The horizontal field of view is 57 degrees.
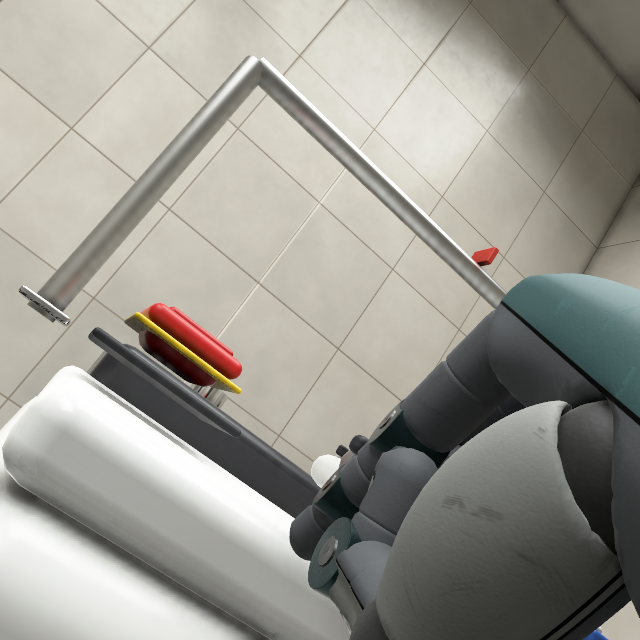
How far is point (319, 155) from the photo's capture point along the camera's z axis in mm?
1706

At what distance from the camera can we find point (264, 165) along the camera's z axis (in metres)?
1.639

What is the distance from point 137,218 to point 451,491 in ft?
1.764

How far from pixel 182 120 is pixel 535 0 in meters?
1.354

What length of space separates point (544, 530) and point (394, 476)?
0.185 ft

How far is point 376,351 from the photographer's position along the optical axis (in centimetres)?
174.5

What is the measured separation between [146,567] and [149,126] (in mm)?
1476

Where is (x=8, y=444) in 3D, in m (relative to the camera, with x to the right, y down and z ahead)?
(-0.110, 0.044, 0.209)

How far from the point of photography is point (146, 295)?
1.499 meters

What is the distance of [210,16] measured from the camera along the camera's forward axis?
160.1 cm

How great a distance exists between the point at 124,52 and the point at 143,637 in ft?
5.223

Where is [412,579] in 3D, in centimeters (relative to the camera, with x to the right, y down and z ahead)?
(1.4, 3.9, 8.8)

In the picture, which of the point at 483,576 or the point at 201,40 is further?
the point at 201,40

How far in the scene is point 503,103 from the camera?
1977mm

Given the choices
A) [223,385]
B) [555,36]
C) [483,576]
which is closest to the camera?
[483,576]

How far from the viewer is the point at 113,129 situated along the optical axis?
1.489 m

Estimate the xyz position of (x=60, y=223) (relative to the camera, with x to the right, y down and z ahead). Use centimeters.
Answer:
(-62.9, -23.4, 143.0)

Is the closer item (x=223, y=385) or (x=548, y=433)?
(x=548, y=433)

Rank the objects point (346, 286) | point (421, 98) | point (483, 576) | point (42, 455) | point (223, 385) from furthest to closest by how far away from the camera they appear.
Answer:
point (421, 98), point (346, 286), point (223, 385), point (42, 455), point (483, 576)

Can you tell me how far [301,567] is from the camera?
0.241 metres

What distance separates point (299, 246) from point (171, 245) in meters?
0.355

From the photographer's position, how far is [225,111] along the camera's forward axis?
0.608 metres

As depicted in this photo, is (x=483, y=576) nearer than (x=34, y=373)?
Yes
